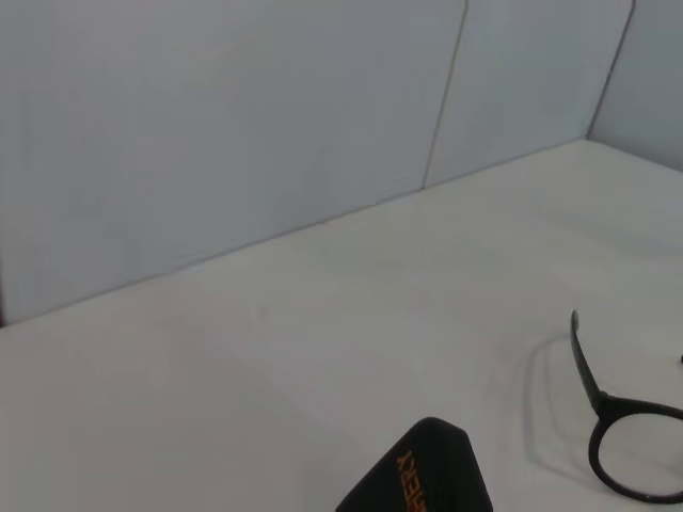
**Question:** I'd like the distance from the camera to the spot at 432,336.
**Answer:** 422 mm

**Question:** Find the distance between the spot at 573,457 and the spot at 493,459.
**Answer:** 46 mm

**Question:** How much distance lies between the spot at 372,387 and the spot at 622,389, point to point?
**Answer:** 160 mm

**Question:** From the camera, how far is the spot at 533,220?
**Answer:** 620 mm

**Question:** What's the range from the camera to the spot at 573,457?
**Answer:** 346 mm

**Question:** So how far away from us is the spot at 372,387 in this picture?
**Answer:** 369 mm

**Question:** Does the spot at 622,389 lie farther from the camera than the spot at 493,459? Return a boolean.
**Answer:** true

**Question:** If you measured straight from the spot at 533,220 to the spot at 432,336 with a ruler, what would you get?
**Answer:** 250 mm

